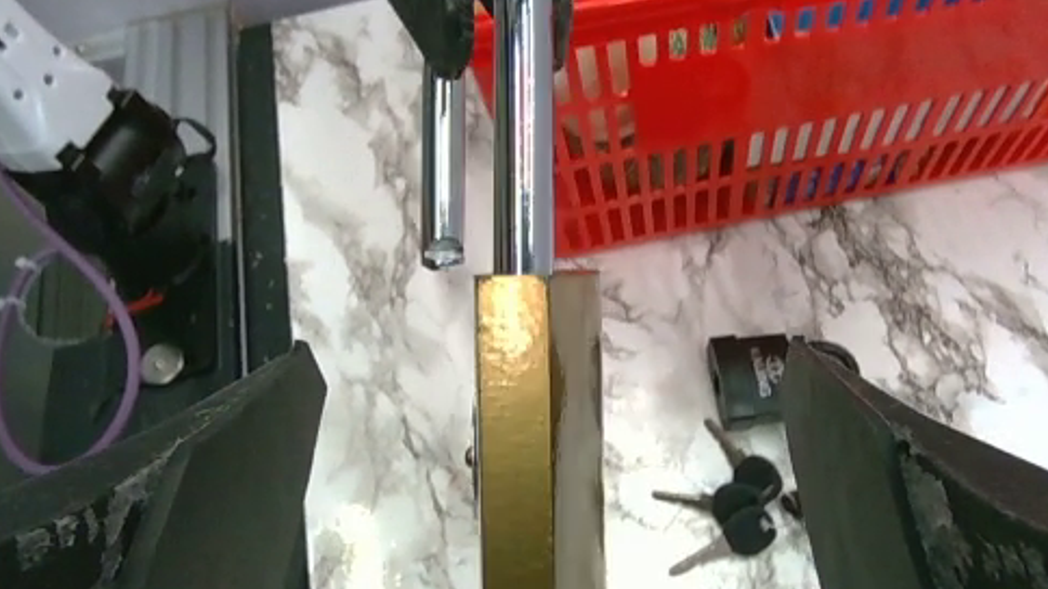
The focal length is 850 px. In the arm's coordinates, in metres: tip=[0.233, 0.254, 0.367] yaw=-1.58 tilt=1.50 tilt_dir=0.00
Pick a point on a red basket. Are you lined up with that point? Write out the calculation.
Red basket: pixel (758, 94)
Where the gripper would land if lowered straight down: (549, 374)
Gap right in the picture ≈ 0.093 m
Gap up in the picture ≈ 0.276 m
Picture right, in the arm's axes = (cos(yaw), sin(yaw)) = (cos(-1.58), sin(-1.58)) = (-0.009, -1.000)
Picture up, in the arm's axes = (-sin(yaw), cos(yaw)) = (1.000, -0.009)
Move = gap right * picture right + gap up * picture up = 0.093 * (-0.009, -1.000) + 0.276 * (1.000, -0.009) = (0.275, -0.095) m
New position = tip + move = (0.233, 0.254) + (0.275, -0.095) = (0.508, 0.159) m
Distance to move = sqrt(0.275^2 + (-0.095)^2) = 0.291 m
Lined up (within 0.02 m)? 0.291 >= 0.02, so no
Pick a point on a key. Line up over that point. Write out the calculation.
Key: pixel (748, 529)
Where the gripper would land if lowered straight down: (549, 374)
Gap right in the picture ≈ 0.080 m
Gap up in the picture ≈ 0.084 m, after correcting for the viewing angle (in raw pixels, the point is below the landing spot)
Picture right, in the arm's axes = (cos(yaw), sin(yaw)) = (cos(-1.58), sin(-1.58)) = (-0.009, -1.000)
Picture up, in the arm's axes = (-sin(yaw), cos(yaw)) = (1.000, -0.009)
Move = gap right * picture right + gap up * picture up = 0.080 * (-0.009, -1.000) + 0.084 * (1.000, -0.009) = (0.083, -0.081) m
New position = tip + move = (0.233, 0.254) + (0.083, -0.081) = (0.316, 0.173) m
Distance to move = sqrt(0.083^2 + (-0.081)^2) = 0.116 m
Lined up already (within 0.02 m)? 0.116 >= 0.02, so no
